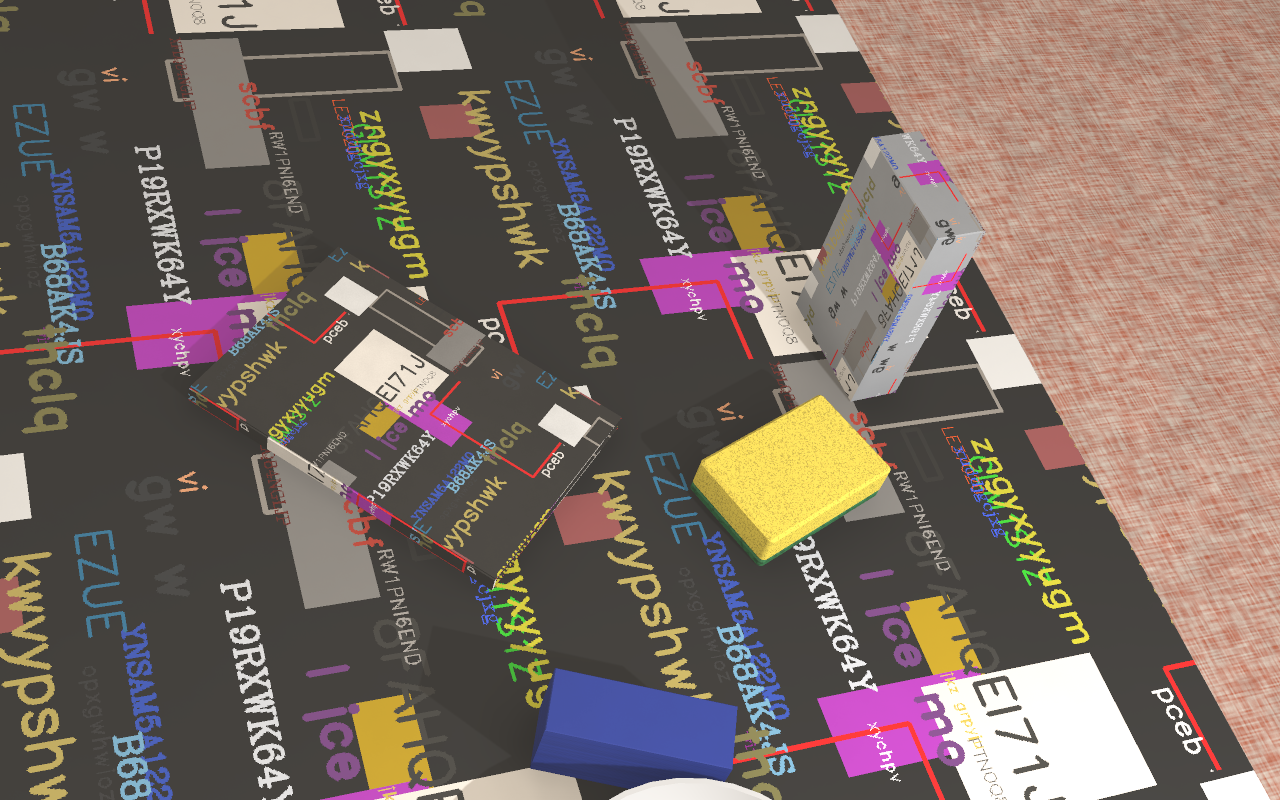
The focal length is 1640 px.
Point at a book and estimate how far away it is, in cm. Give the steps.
Pixel: (408, 414)
Endpoints: (262, 318), (558, 504)
Apparent span = √((558 − 262)² + (504 − 318)²) = 350 px
Real span ≈ 22.6 cm
Depth = focal length × real span ÷ apparent span = 1640 × 22.6 ÷ 350 = 105.9 cm
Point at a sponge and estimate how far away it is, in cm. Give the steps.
Pixel: (789, 479)
Endpoints: (759, 428), (821, 528)
Apparent span = √((821 − 759)² + (528 − 428)²) = 118 px
Real span ≈ 7.6 cm
Depth = focal length × real span ÷ apparent span = 1640 × 7.6 ÷ 118 = 105.6 cm
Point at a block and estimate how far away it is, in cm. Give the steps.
Pixel: (630, 733)
Endpoints: (538, 717), (732, 757)
Apparent span = √((732 − 538)² + (757 − 717)²) = 198 px
Real span ≈ 10.8 cm
Depth = focal length × real span ÷ apparent span = 1640 × 10.8 ÷ 198 = 89.5 cm
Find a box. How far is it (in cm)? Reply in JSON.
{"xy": [888, 264], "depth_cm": 105.8}
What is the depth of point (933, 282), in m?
1.044
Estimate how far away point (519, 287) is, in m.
1.129
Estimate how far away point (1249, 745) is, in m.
1.814
